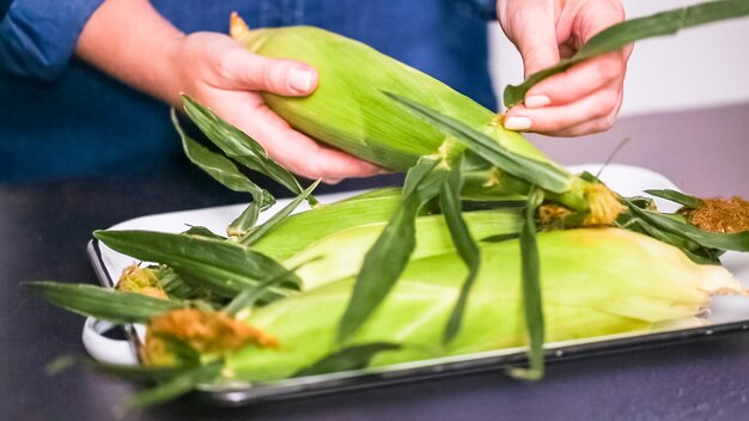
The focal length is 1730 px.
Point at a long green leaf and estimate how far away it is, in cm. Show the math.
Position in the image: (201, 260)
Edge pixels: (93, 233), (297, 284)
Apparent size = sqrt((297 - 93)^2 + (284 - 233)^2) = 210 px
Physical size ≈ 9.9 cm
Distance = focal length * physical size / apparent size = 1730 * 9.9 / 210 = 81.6 cm
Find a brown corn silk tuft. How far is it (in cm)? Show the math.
Position in the image: (201, 334)
Edge pixels: (146, 336), (274, 336)
Apparent size = 274 - 146 = 128 px
Physical size ≈ 5.5 cm
Distance = focal length * physical size / apparent size = 1730 * 5.5 / 128 = 74.3 cm
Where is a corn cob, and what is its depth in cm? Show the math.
Position in the image: (493, 311)
Edge pixels: (231, 354), (723, 268)
Apparent size = sqrt((723 - 231)^2 + (354 - 268)^2) = 499 px
Physical size ≈ 23.0 cm
Distance = focal length * physical size / apparent size = 1730 * 23.0 / 499 = 79.7 cm
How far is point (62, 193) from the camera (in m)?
1.14
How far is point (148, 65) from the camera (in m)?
1.13
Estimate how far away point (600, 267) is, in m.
0.81
